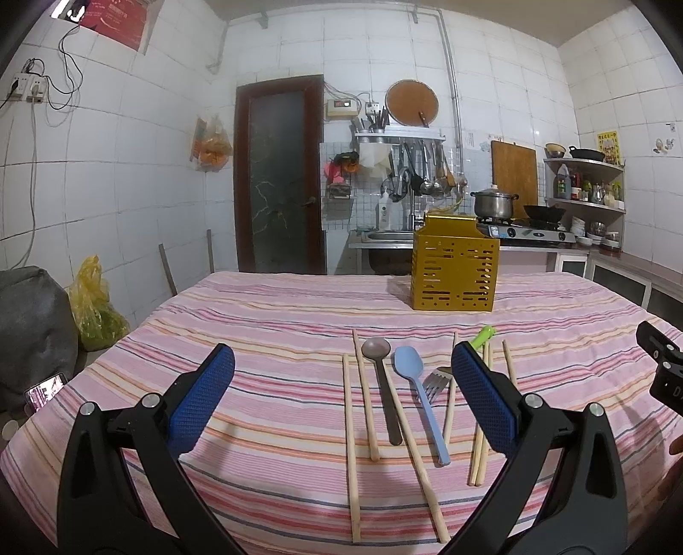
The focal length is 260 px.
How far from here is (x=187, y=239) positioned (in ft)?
4.975

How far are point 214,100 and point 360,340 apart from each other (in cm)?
208.9

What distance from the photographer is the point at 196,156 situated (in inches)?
59.18

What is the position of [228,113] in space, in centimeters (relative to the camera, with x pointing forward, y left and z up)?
(156.2, 83.2, 117.1)

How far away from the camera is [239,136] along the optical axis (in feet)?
5.296

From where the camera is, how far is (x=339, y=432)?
0.191 metres

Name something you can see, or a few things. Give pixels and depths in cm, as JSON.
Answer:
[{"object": "striped tablecloth", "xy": [273, 308], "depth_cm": 44.6}, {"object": "yellow holder", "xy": [455, 273], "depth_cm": 41.8}, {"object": "laid-out utensils", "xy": [397, 397], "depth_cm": 22.7}]

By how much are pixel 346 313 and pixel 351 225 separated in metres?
1.349

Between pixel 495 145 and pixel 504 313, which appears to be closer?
pixel 504 313

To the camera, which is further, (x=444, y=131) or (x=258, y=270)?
(x=258, y=270)

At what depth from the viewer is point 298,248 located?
181.2 cm

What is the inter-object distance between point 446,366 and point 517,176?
1905mm

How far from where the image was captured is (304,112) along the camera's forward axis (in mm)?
1558

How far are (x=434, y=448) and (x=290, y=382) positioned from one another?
15.7cm

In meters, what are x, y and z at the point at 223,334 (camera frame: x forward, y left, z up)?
(0.345, 0.170, -0.089)

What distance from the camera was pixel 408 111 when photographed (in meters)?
1.494

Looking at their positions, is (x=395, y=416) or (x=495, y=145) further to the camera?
(x=495, y=145)

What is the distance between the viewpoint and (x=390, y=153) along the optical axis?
59.44 inches
